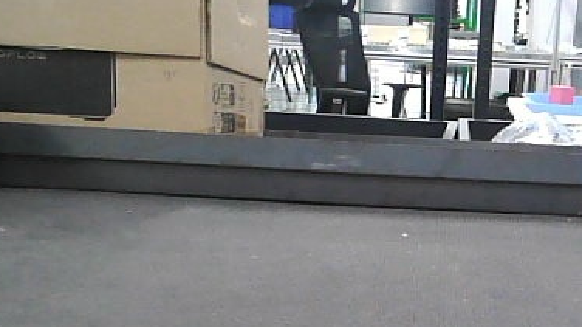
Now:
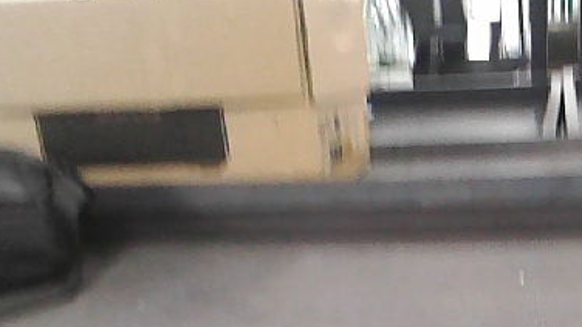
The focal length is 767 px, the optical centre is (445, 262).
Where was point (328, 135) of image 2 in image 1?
[222, 100]
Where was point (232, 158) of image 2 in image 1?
[118, 106]
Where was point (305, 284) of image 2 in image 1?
[183, 226]
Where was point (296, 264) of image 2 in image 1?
[175, 212]
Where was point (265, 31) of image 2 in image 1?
out of view
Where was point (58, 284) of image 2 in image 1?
out of view
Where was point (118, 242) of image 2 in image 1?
out of view
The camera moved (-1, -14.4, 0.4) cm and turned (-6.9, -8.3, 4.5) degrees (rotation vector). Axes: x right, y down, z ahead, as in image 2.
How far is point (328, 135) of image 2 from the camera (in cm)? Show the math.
Same point in image 1: (222, 100)
Lens distortion: small
Corrected for the turn = (222, 100) rotated by (6.9, 8.3, -4.5) degrees = (318, 21)
Parallax in y = 21 − 135 = -114 px
Pixels from centre = 21 − 262 = -241 px
Depth = (focal length × move down − pixels from centre × move ahead) ÷ parallax = (767 × (-14.4) − (-241) × 0.4) ÷ (-114) = (-11044.8 − (-96.4)) ÷ (-114) = -10948.4 ÷ (-114) = 96.0 cm
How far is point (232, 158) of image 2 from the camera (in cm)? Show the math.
Same point in image 1: (118, 106)
Lens distortion: small
Corrected for the turn = (118, 106) rotated by (6.9, 8.3, -4.5) degrees = (221, 39)
Parallax in y = 39 − 158 = -119 px
Pixels from centre = 39 − 262 = -223 px
Depth = (focal length × move down − pixels from centre × move ahead) ÷ parallax = (767 × (-14.4) − (-223) × 0.4) ÷ (-119) = (-11044.8 − (-89.2)) ÷ (-119) = -10955.6 ÷ (-119) = 92.1 cm
